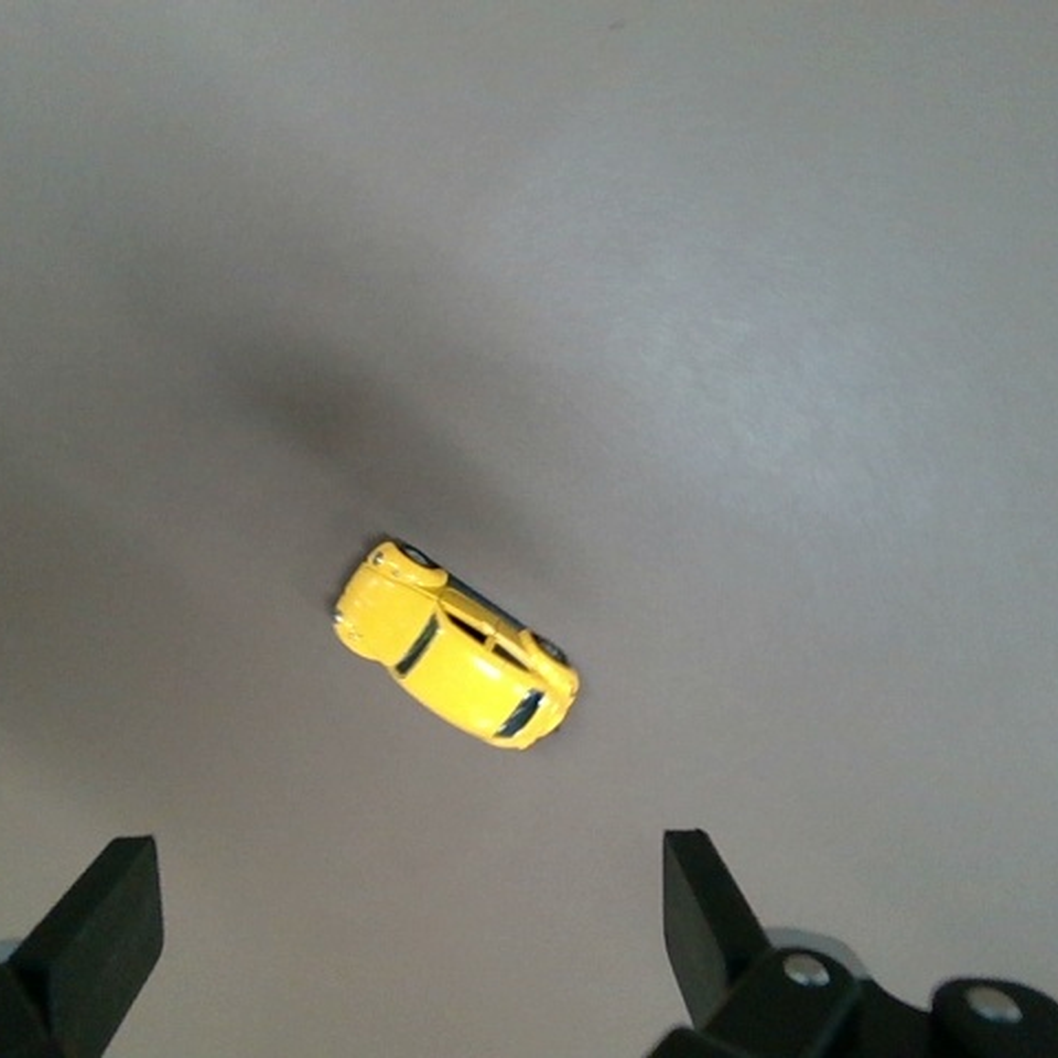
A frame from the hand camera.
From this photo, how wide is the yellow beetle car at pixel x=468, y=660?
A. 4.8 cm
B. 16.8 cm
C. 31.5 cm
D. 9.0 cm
A
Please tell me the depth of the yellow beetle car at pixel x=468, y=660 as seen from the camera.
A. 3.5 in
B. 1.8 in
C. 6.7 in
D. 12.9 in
D
